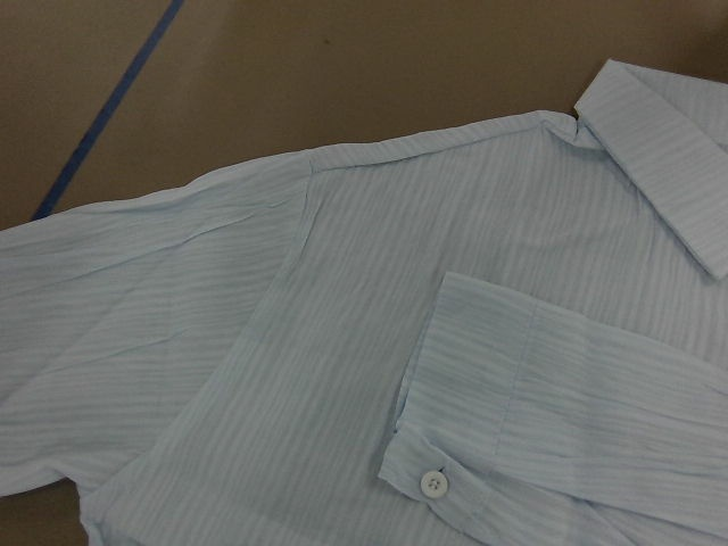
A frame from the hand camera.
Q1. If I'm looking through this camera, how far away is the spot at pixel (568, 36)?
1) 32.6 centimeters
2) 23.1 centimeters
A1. 1

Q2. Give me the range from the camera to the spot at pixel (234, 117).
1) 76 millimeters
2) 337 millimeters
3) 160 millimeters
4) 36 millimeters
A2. 2

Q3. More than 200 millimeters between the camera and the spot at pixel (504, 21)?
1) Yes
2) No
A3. 1

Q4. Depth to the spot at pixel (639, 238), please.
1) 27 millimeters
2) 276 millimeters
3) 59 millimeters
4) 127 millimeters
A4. 2

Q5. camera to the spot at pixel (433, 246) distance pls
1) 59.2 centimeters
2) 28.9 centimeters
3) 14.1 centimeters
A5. 2

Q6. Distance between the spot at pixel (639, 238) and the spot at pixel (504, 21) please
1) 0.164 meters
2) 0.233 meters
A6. 1

